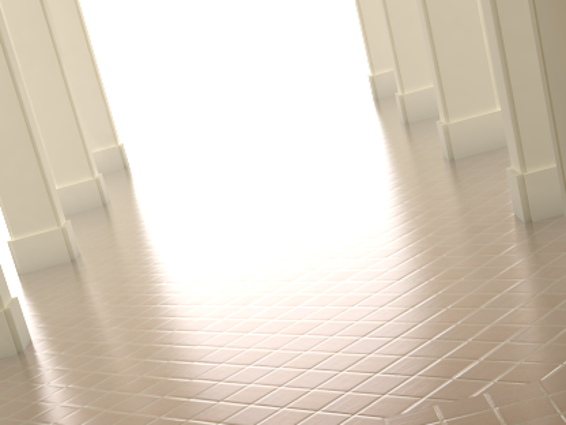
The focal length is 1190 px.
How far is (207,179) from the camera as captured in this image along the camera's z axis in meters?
18.0

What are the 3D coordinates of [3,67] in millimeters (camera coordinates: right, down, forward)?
(-3244, -1661, 14011)

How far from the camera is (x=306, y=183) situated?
15462 millimetres

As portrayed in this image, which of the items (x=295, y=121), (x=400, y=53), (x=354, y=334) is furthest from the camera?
(x=295, y=121)

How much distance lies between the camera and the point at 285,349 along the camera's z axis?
879 centimetres

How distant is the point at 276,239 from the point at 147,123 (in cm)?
1725

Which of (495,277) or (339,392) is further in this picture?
(495,277)

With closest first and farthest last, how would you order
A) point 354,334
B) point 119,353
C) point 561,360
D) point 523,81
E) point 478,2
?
point 561,360 < point 354,334 < point 119,353 < point 523,81 < point 478,2

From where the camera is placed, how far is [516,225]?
35.0ft

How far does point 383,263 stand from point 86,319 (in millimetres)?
2901

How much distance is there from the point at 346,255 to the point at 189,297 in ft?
4.92

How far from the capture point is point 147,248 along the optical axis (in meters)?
14.0

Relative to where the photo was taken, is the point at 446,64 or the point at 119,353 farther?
the point at 446,64

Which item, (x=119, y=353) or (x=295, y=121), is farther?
(x=295, y=121)

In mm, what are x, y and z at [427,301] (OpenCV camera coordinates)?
(1087, 678, 9074)

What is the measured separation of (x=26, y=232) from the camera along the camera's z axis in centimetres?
1436

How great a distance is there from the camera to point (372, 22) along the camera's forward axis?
21.7 m

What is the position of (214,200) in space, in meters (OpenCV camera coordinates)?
(-0.92, -0.14, 15.97)

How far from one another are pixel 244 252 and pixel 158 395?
4.07 m

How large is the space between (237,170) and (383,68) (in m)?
4.93

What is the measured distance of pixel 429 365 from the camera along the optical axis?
7685 mm

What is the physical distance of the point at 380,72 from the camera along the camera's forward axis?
71.8 feet

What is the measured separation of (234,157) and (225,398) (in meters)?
11.7
